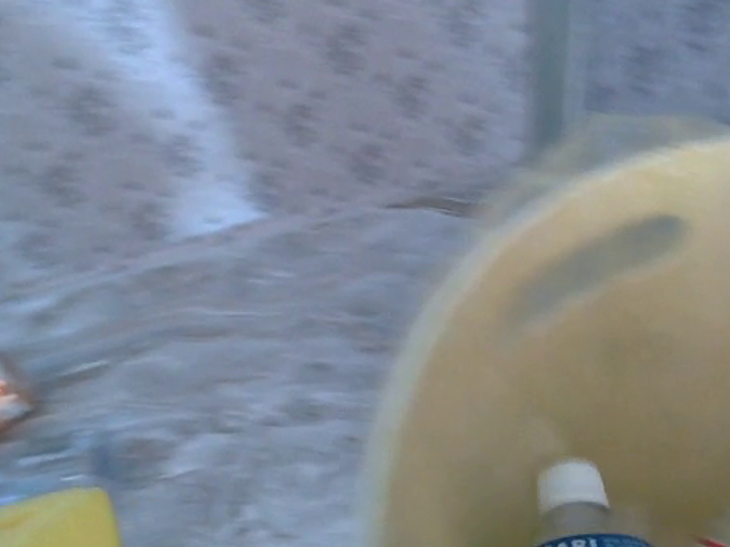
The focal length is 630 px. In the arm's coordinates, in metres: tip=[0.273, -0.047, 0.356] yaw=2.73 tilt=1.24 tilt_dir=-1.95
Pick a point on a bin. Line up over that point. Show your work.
Bin: at (658, 308)
Where the gripper would land: below the picture
Gap right in the picture ≈ 0.087 m
Gap up in the picture ≈ 0.134 m
Picture right, in the arm's axes = (cos(yaw), sin(yaw)) = (cos(2.73), sin(2.73)) = (-0.916, 0.400)
Picture up, in the arm's axes = (-sin(yaw), cos(yaw)) = (-0.400, -0.916)
Move = gap right × picture right + gap up × picture up = 0.087 × (-0.916, 0.400) + 0.134 × (-0.400, -0.916) = (-0.133, -0.088) m
New position = tip + move = (0.273, -0.047) + (-0.133, -0.088) = (0.140, -0.135) m
Distance to move = √((-0.133)² + (-0.088)²) = 0.159 m
Lined up to begin with (within 0.02 m)? 0.159 ≥ 0.02, so no
